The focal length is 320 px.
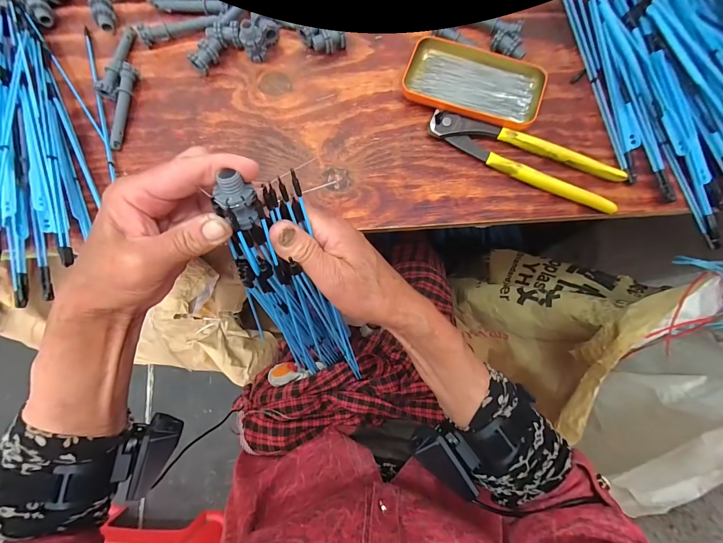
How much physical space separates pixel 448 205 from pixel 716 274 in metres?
0.367

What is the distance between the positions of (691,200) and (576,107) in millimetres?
152

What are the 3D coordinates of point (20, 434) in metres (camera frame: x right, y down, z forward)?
(-0.239, 0.114, 0.222)

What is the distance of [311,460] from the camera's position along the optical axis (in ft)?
1.266

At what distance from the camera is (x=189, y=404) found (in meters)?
1.006

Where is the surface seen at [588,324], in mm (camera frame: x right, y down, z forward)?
(356, 83, 498)

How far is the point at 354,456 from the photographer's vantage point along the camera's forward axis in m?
0.378

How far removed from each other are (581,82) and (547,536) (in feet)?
1.446

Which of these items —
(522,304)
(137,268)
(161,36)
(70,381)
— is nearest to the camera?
(137,268)

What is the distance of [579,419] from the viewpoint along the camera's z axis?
38.8 cm

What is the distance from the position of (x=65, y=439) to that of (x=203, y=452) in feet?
3.187

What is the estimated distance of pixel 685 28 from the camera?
32.5 centimetres

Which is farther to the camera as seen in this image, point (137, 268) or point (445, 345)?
point (445, 345)

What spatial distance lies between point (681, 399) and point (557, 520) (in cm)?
37.6

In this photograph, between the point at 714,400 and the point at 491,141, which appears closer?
the point at 491,141

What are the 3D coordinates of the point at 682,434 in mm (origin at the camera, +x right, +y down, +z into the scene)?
(446, 226, 442)

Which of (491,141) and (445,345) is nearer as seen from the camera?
(445,345)

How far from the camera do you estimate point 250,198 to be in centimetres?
19.7

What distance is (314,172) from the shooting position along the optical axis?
34.4 cm

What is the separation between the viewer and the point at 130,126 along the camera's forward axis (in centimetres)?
36.0

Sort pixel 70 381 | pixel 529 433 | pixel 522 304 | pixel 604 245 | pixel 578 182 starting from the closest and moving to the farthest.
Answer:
pixel 70 381 < pixel 529 433 < pixel 578 182 < pixel 522 304 < pixel 604 245

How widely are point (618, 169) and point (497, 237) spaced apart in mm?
577

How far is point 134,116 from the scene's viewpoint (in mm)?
363
